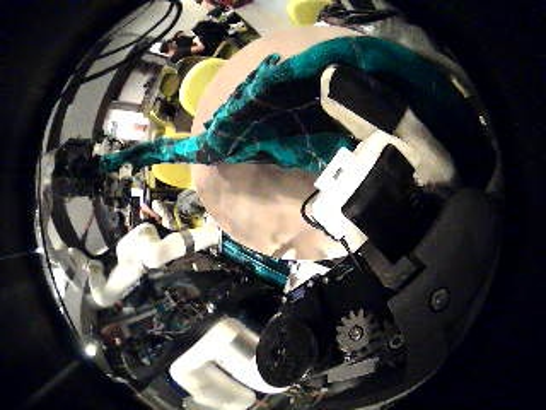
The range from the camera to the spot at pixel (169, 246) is 363 mm.
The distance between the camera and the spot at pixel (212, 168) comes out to 448 mm.
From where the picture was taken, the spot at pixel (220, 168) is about 424 mm away.
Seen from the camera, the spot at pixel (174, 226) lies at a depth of 1290 mm.
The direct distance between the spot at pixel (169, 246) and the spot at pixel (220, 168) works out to 331 mm.
